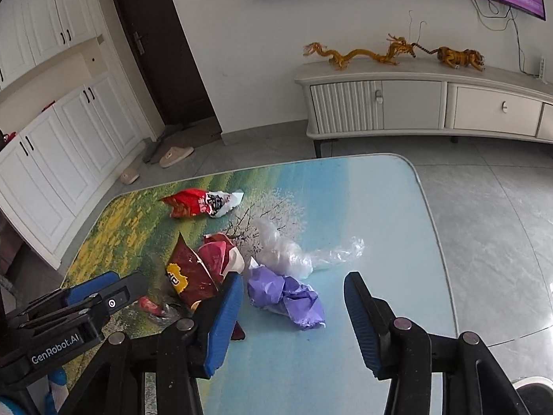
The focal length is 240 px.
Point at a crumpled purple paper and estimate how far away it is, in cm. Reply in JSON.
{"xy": [286, 296], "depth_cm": 17.5}
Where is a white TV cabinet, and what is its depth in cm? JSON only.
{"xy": [434, 106], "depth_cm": 82.3}
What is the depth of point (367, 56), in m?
0.905
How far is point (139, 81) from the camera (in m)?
1.685
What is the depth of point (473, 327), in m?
0.478
